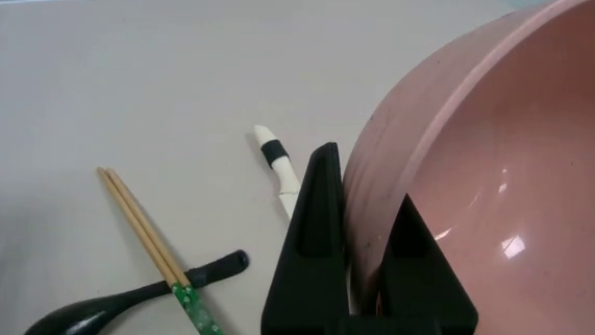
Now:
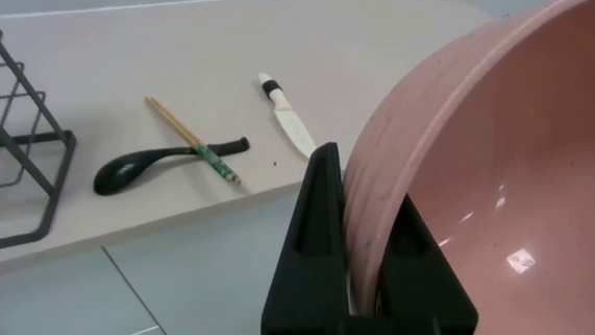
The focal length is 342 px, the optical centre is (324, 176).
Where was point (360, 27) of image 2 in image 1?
[377, 34]
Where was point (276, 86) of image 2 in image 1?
[282, 151]
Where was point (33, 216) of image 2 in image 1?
out of view
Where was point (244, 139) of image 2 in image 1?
[241, 253]
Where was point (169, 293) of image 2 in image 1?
out of view
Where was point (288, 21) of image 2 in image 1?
[287, 23]
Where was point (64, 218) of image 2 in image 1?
out of view
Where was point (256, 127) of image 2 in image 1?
[256, 222]
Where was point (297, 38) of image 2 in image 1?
[301, 52]
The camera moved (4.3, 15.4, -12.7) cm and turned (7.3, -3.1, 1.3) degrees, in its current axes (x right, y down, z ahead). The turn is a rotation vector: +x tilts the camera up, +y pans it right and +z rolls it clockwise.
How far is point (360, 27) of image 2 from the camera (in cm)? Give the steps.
In image 1: (377, 34)
Lens distortion: small
Corrected for the turn = (377, 34) rotated by (-7.3, 3.1, -1.3) degrees = (391, 80)
Parallax in y = 80 - 27 = 53 px
Pixels from centre = 80 - 176 = -96 px
Depth = (focal length · move down - pixels from centre · move ahead) / parallax = (342 · 15.4 - (-96) · (-12.7)) / 53 = (5266.8 - 1219.2) / 53 = 4047.6 / 53 = 76.4 cm
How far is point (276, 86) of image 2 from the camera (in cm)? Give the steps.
In image 1: (282, 151)
Lens distortion: small
Corrected for the turn = (282, 151) rotated by (-7.3, 3.1, -1.3) degrees = (301, 195)
Parallax in y = 195 - 86 = 109 px
Pixels from centre = 195 - 176 = 19 px
Depth = (focal length · move down - pixels from centre · move ahead) / parallax = (342 · 15.4 - 19 · (-12.7)) / 109 = (5266.8 - (-241.3)) / 109 = 5508.1 / 109 = 50.5 cm
